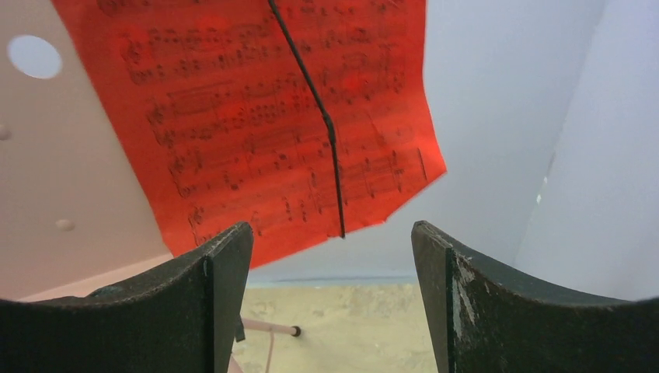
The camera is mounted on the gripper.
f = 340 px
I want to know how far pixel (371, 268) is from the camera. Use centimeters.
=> about 77.8 cm
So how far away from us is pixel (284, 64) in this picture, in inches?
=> about 8.4 in
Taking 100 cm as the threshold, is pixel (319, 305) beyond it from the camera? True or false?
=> false
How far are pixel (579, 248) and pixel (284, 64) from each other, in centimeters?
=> about 57.1 cm
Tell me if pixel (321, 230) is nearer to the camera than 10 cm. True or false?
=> false
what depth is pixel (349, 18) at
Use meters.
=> about 0.214 m
